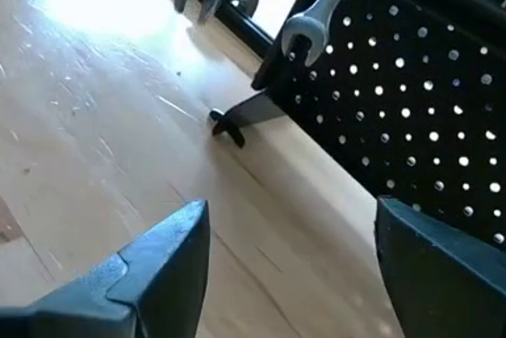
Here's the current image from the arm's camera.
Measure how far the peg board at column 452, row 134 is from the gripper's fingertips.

0.219 metres.

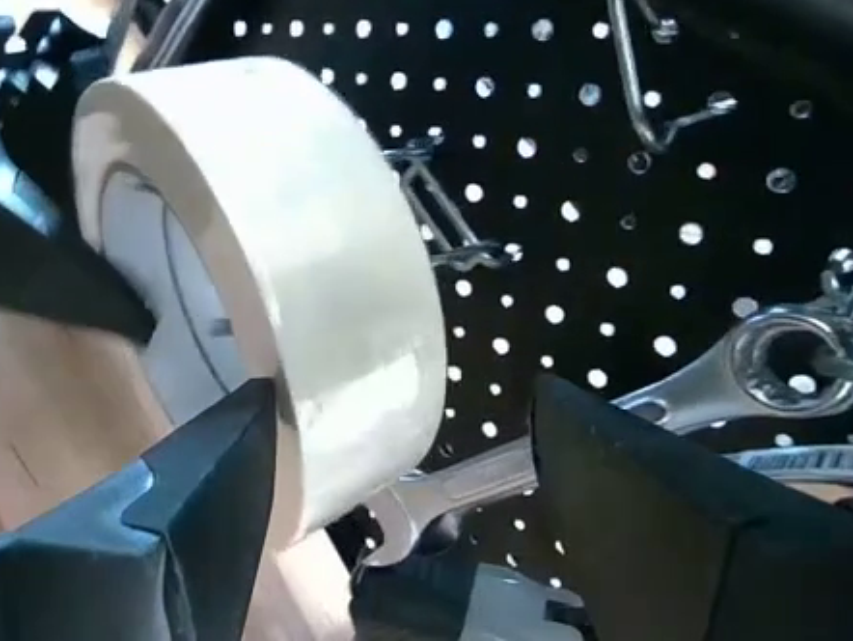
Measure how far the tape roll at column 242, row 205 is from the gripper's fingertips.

0.050 metres.

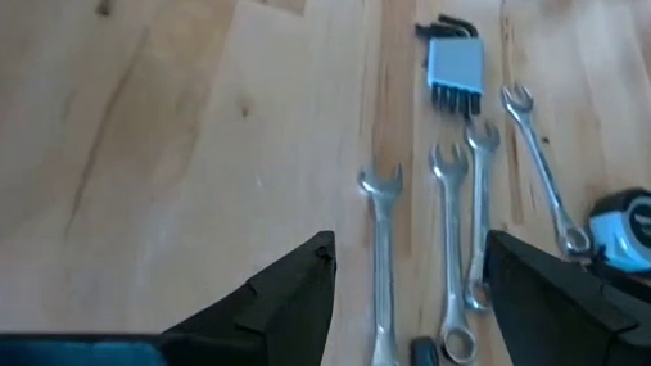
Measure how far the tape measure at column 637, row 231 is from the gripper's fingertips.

0.243 metres.

